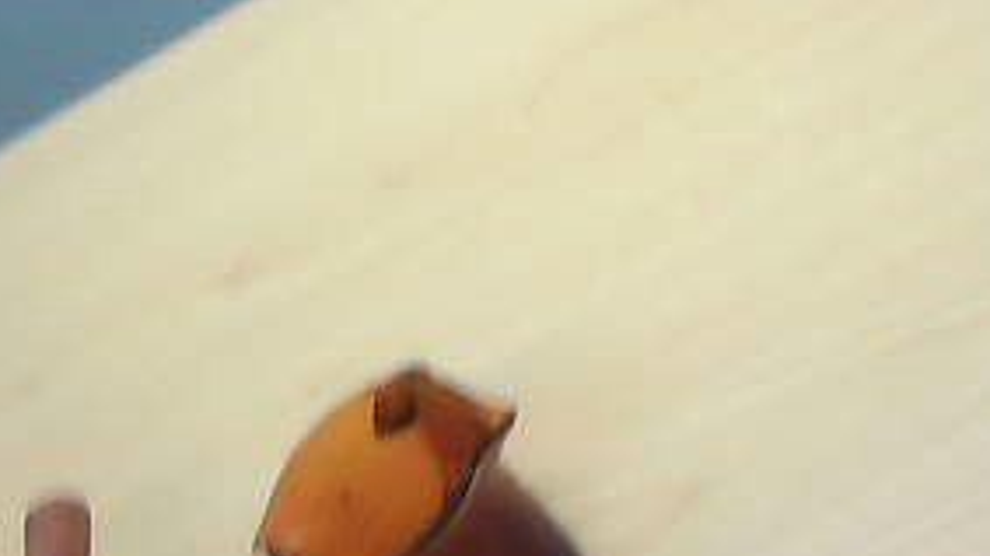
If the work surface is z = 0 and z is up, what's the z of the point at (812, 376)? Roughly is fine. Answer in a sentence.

Its height is 0cm.

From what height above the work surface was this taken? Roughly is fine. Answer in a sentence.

It's 31cm up.

